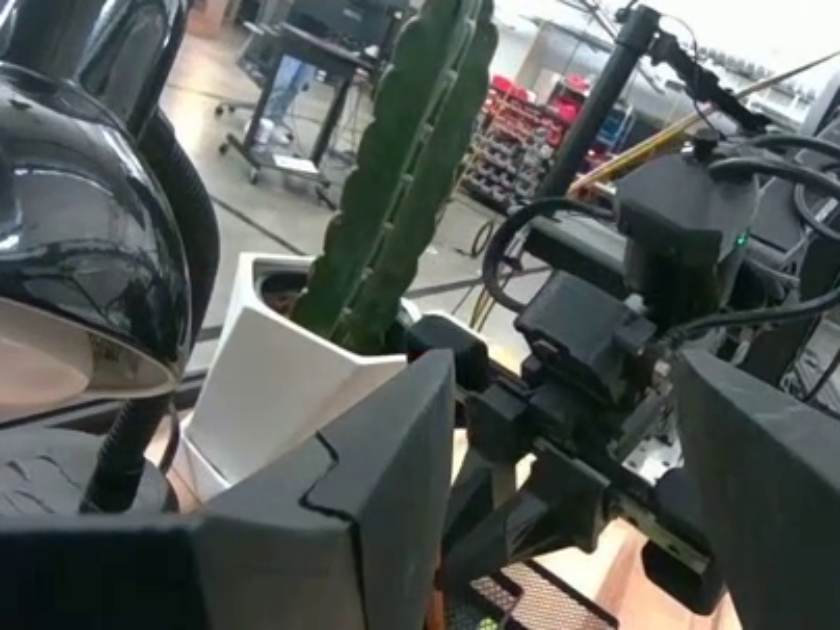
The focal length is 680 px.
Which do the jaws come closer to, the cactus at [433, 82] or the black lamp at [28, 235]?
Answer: the black lamp
